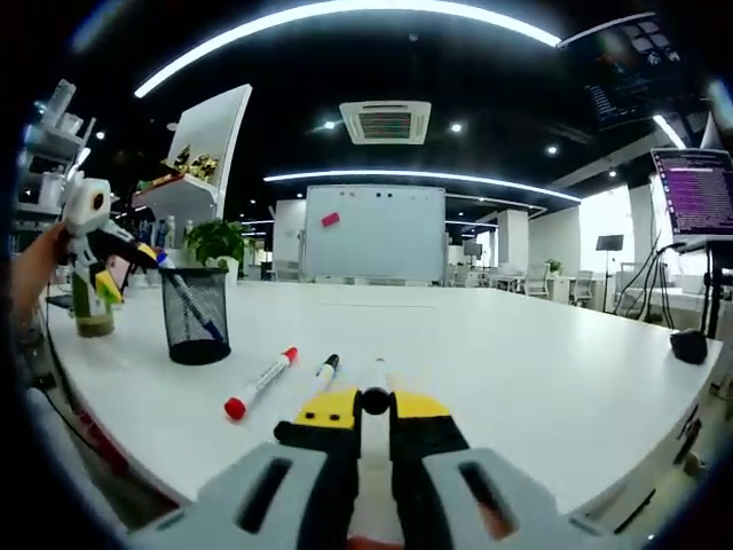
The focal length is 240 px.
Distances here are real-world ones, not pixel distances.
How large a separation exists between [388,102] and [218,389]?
258.8 cm

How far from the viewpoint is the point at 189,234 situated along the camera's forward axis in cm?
85.8

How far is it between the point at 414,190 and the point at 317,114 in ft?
7.80

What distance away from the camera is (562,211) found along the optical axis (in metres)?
4.77

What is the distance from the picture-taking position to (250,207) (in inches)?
202.26

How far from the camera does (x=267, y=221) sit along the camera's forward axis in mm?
5157

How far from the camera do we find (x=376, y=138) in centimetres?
268.9

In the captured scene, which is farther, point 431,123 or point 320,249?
point 431,123

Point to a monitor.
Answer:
(696,188)

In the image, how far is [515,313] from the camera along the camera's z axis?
50.8cm

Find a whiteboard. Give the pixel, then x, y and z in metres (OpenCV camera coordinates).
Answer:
(369, 233), at (-0.063, -0.257, 1.467)

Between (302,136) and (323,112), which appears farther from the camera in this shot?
(302,136)

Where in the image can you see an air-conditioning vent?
(386, 120)

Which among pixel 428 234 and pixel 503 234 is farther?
pixel 503 234

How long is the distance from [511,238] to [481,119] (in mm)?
3922

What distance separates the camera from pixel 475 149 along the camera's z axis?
11.314 feet

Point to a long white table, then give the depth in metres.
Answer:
(515, 355), 0.247 metres

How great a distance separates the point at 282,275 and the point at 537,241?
6.55 meters

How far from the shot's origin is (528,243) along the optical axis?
6211 millimetres

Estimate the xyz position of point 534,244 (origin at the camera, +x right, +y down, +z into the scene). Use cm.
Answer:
(449.1, -88.7, 595.9)

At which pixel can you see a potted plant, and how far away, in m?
(214,242), 0.841 m

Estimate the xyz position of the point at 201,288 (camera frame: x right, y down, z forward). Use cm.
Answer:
(-17.1, 1.3, 18.6)
